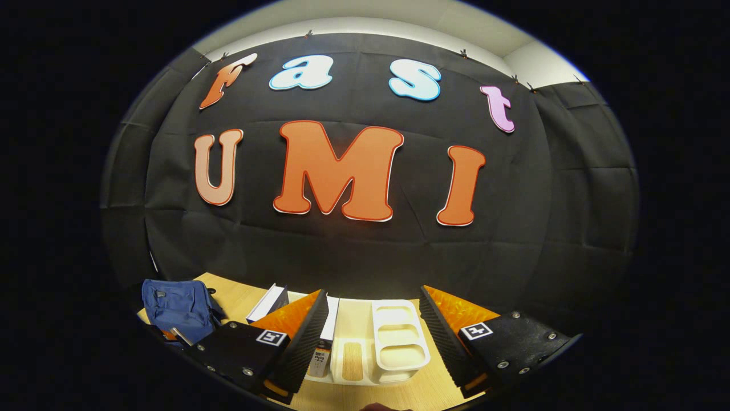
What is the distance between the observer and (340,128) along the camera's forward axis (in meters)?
0.49

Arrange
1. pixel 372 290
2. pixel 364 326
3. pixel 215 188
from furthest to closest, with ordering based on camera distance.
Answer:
pixel 372 290, pixel 215 188, pixel 364 326

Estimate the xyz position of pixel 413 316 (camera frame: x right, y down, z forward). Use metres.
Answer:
(0.108, 0.273, 0.339)

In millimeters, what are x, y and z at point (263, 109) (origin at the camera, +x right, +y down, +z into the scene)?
(-344, -387, 451)

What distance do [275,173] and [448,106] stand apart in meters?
0.65

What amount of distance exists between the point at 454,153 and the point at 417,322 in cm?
57.5

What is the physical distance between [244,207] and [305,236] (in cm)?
23.5

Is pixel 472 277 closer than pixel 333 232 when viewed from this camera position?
No

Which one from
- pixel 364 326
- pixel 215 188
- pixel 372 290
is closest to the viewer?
pixel 364 326

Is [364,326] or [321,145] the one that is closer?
[364,326]

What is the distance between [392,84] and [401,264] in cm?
73.1

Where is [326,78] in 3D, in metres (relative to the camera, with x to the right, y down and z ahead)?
(-0.137, -0.523, 0.464)

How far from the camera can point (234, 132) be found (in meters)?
0.44

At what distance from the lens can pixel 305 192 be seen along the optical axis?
51.2 cm

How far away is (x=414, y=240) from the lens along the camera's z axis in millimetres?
591

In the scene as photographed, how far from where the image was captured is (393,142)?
51.0 cm

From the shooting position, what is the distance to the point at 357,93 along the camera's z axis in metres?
0.48

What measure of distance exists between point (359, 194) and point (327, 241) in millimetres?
195

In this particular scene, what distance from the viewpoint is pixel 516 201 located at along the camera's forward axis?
2.011ft

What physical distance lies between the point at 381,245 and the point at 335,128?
0.44 metres

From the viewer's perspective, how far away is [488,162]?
0.56 metres

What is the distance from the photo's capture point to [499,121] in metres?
0.54

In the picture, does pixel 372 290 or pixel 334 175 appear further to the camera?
pixel 372 290
